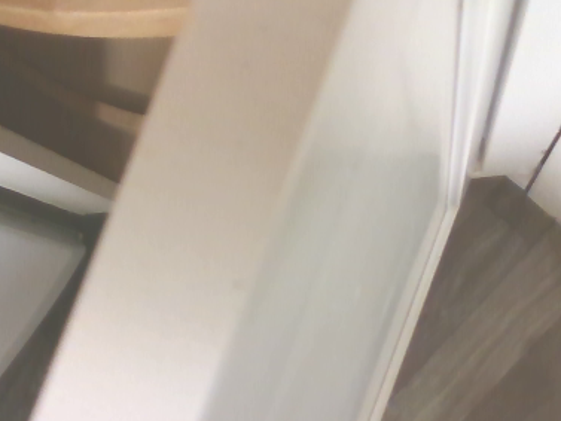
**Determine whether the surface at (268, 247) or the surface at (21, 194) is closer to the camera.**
The nearer one is the surface at (268, 247).

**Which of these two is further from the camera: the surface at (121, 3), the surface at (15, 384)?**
That would be the surface at (15, 384).

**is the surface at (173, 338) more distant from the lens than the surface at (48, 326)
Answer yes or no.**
no

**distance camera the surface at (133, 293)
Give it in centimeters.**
It's roughly 11 cm from the lens.

